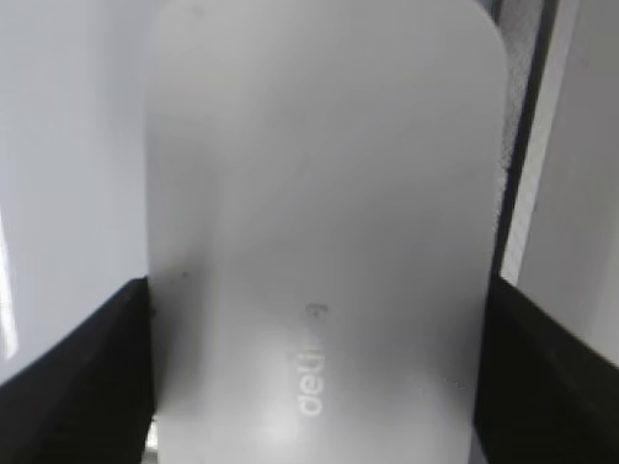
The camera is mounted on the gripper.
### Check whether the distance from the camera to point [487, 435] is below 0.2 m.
yes

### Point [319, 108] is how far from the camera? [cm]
I'd say 10.2 cm.

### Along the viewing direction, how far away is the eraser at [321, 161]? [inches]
The camera is 4.1 in from the eraser at [321, 161].

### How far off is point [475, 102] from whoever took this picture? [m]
It's 0.102 m away.

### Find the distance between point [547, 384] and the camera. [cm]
Maybe 8.5 cm.

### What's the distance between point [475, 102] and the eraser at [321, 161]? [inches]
They're about 1.1 in apart.

